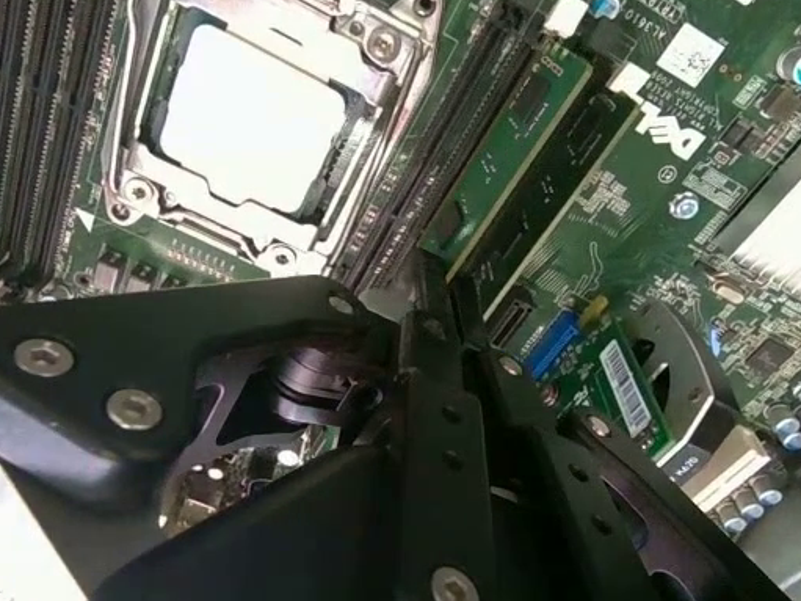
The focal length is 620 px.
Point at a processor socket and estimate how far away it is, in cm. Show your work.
Location: (271, 90)
Endpoints: (121, 80), (397, 139)
Size in the image = sqrt((397 - 121)^2 + (139 - 80)^2) = 282 px
Actual size: about 7.7 cm
Depth = focal length * actual size / size in the image = 620 * 7.7 / 282 = 16.9 cm
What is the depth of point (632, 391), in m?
0.157
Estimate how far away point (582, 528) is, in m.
0.083
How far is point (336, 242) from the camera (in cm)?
19.2
